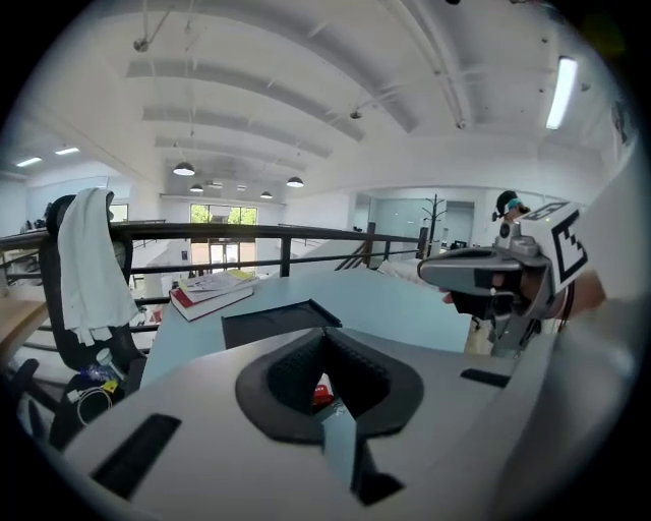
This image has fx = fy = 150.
[INFO] pixel x=457, y=168 range from camera (metres): 2.50
[INFO] pixel x=352, y=129 distance from viewpoint (metres): 3.56
[INFO] pixel x=376, y=155 depth (from camera) (metres): 3.91
